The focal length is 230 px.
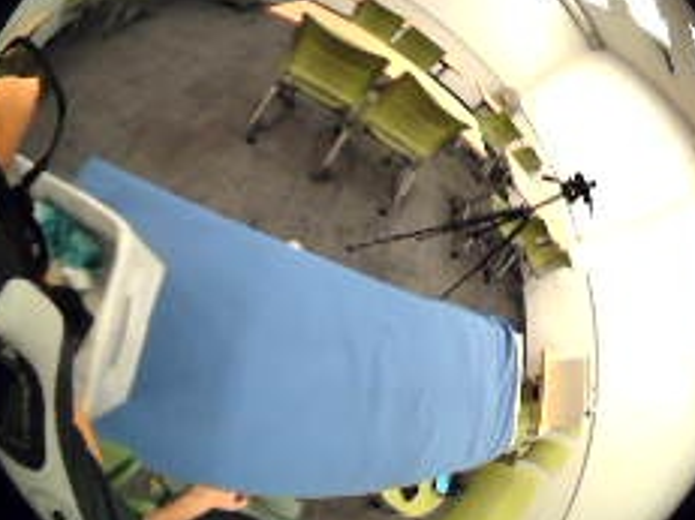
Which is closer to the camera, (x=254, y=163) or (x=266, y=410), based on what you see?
(x=266, y=410)

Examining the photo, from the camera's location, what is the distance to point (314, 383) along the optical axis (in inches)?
13.21

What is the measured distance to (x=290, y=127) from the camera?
60.94 inches

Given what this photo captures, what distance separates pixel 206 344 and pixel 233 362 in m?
0.05

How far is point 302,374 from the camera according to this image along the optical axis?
33.1cm

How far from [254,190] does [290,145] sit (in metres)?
0.48

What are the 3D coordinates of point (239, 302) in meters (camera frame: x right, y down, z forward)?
(-0.161, 0.061, 0.313)

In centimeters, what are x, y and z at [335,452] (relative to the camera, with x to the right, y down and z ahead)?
(-2.2, 33.1, 30.9)

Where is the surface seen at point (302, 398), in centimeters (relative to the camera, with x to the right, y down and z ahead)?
(-7.3, 21.9, 31.7)

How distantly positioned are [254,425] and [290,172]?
142.9 centimetres

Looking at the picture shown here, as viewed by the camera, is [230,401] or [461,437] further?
[461,437]

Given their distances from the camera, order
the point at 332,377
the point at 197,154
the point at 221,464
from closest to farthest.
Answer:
the point at 221,464
the point at 332,377
the point at 197,154

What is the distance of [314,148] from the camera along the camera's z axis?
62.40 inches

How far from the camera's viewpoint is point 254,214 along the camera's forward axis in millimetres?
1207

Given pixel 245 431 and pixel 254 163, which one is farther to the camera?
pixel 254 163

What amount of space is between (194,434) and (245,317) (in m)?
0.19

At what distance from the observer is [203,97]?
4.154 feet

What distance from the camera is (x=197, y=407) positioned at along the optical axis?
22.8cm

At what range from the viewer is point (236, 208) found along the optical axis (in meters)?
1.16

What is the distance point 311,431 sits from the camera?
30.4cm

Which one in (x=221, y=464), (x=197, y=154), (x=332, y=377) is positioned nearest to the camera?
(x=221, y=464)

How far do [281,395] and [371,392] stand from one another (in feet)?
0.56

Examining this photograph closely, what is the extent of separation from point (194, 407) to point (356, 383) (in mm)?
268
